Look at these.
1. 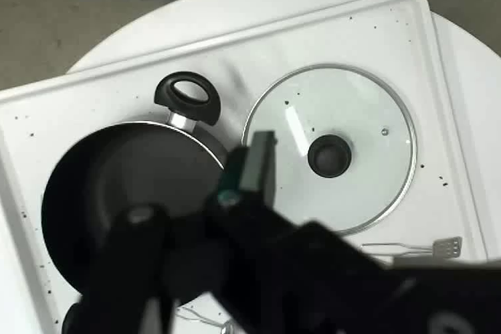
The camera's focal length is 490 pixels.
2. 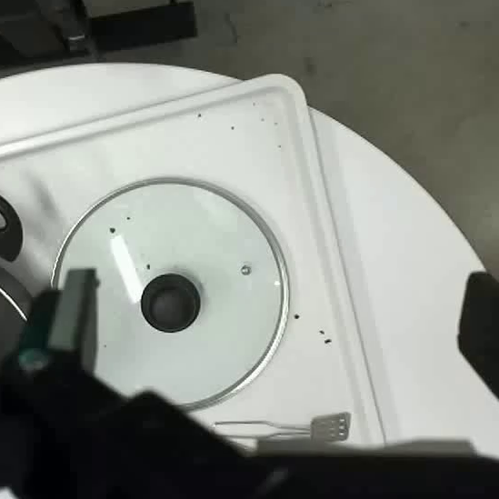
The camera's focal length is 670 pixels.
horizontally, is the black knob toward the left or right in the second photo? left
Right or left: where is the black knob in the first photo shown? right
